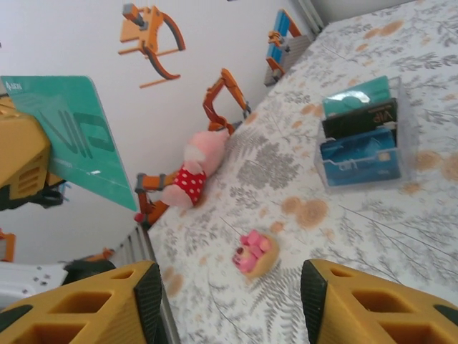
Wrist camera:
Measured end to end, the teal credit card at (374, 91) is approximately 8.5 cm.
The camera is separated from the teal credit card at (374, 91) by 34.7 cm.
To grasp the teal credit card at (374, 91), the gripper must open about 2.8 cm.
